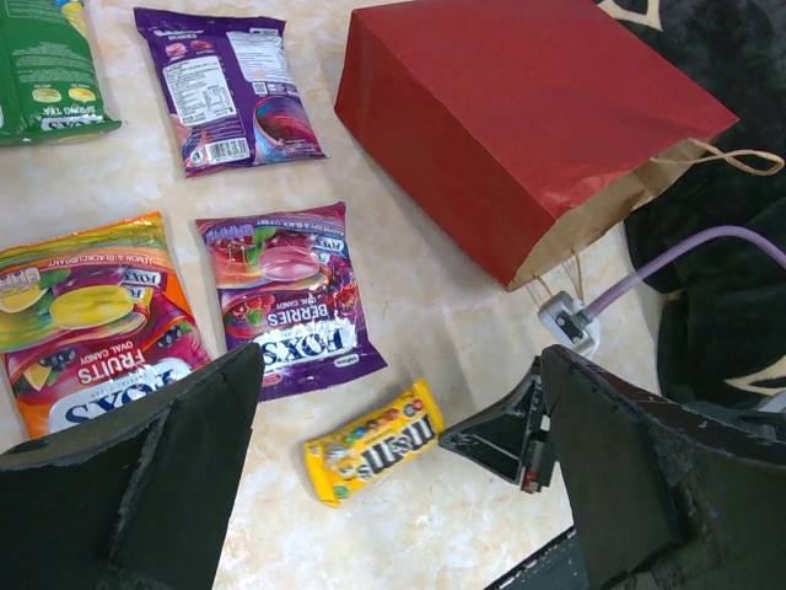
As viewed by the camera, the purple packet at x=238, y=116 sits, relative to the gripper fingers, on the left.
The red paper bag at x=520, y=116, compared to the purple packet, appears on the right side in the image.
